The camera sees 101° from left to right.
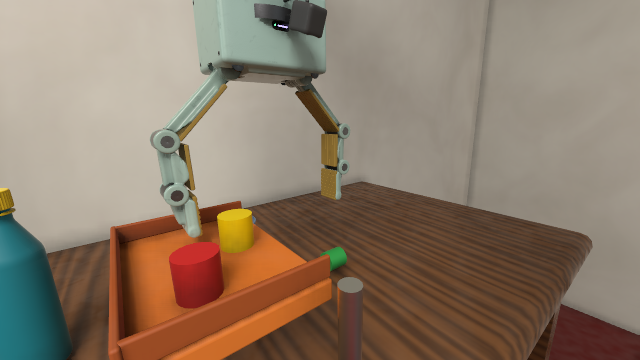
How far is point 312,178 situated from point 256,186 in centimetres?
21.4

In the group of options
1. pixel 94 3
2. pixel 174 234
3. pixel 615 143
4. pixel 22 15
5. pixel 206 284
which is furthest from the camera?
pixel 615 143

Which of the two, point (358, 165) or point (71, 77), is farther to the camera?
point (358, 165)

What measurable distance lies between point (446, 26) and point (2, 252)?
1.611m

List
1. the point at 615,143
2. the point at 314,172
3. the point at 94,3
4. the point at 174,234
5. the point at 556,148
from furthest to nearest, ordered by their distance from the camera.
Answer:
1. the point at 556,148
2. the point at 615,143
3. the point at 314,172
4. the point at 94,3
5. the point at 174,234

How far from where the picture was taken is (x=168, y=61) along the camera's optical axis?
0.622 m

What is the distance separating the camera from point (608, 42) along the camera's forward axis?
1178 mm

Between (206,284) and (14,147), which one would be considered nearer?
(206,284)

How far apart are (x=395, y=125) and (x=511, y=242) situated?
73.2 cm

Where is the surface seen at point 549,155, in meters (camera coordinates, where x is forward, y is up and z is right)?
(1.401, 0.130, 1.220)

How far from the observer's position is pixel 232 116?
2.407ft

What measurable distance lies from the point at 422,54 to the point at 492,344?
1.215 metres

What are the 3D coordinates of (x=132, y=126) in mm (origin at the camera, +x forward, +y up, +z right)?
(601, 122, -427)

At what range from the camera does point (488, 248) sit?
53.0 cm

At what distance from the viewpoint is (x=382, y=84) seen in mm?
1081

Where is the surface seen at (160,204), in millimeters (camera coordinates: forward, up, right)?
(662, -62, -401)

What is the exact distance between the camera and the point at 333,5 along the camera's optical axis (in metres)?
0.873

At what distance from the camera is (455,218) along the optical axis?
686mm

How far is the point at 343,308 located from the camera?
0.588 feet

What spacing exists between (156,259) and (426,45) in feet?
4.448

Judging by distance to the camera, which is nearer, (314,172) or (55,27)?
(55,27)

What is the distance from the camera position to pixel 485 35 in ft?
5.067

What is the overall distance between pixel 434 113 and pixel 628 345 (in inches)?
53.80
